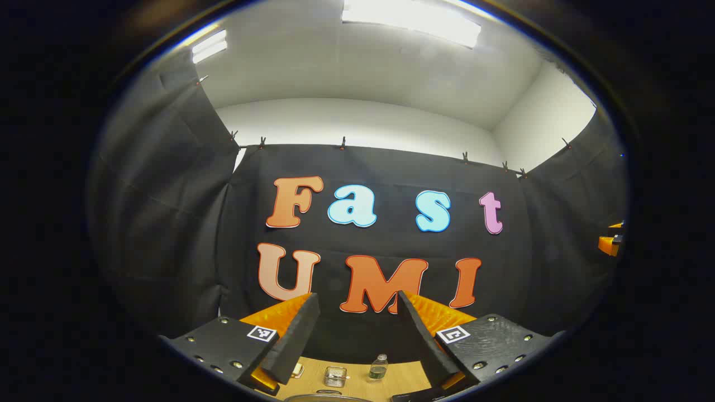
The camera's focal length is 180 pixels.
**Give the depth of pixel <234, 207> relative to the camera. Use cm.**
77.4

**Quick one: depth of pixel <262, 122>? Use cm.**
140.8

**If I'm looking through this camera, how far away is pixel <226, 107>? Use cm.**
149.4

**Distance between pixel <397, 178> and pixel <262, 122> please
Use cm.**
149.9

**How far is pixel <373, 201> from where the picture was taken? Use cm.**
72.4

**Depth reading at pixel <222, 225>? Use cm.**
73.3

